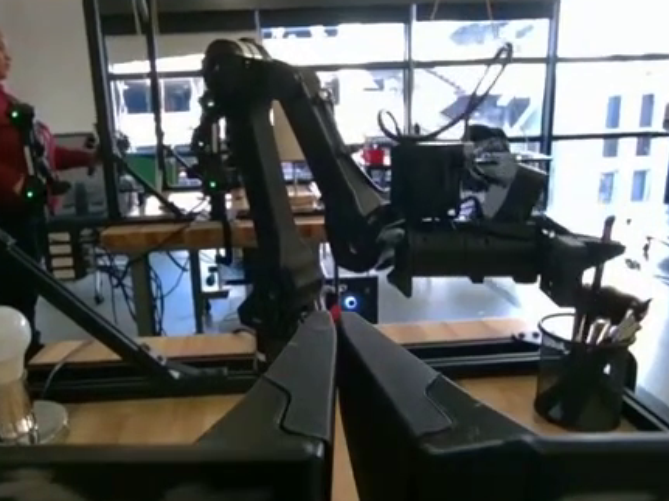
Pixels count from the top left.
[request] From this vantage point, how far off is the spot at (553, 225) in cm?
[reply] The camera is 49.7 centimetres from the spot at (553, 225).
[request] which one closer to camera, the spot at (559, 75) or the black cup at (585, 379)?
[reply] It's the black cup at (585, 379).
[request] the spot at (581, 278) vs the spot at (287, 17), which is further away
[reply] the spot at (287, 17)
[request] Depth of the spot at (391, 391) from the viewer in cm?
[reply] Estimated at 7.1 centimetres.
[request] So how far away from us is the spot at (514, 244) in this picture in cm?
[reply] Around 48.4 centimetres.
